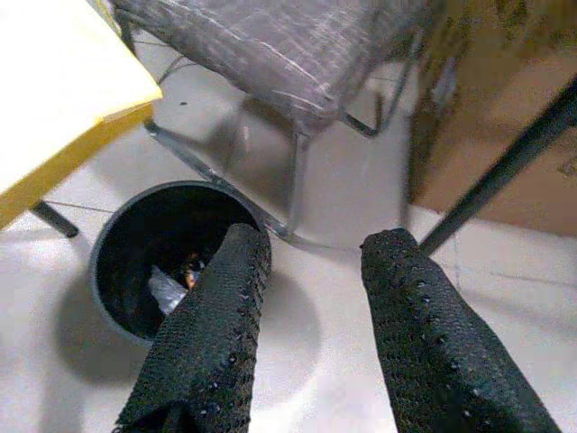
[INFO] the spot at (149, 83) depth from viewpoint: 18.3 cm
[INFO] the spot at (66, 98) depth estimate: 17.4 cm
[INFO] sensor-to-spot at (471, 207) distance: 50.7 cm
